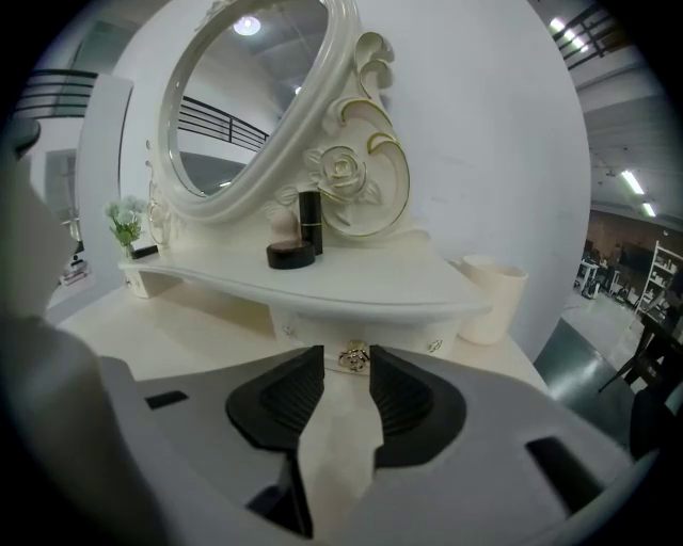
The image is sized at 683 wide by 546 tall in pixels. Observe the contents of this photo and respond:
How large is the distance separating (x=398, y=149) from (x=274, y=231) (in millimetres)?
187

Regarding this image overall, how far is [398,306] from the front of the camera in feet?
0.315

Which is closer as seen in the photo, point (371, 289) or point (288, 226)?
point (371, 289)

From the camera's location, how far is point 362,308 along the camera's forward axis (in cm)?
9.8

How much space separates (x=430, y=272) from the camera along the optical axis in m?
0.146

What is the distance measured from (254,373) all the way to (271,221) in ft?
0.583

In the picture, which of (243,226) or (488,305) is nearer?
(488,305)

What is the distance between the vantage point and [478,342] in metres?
0.151

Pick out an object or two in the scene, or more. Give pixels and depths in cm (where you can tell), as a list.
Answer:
- cream cup (494, 300)
- small drawer (417, 333): 11.9 cm
- raised shelf (352, 283): 12.5 cm

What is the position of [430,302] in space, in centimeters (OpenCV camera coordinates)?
(5.7, 2.1, 9.7)

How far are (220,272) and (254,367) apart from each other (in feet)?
0.397

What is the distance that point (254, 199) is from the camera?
0.728ft

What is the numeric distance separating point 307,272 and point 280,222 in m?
0.088

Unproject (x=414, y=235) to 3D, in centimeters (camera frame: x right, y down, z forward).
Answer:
(9.9, -4.9, 21.2)

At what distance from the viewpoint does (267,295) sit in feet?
0.374

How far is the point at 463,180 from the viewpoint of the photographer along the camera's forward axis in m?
0.194

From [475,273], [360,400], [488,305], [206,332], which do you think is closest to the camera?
[488,305]

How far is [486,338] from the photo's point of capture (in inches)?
5.74
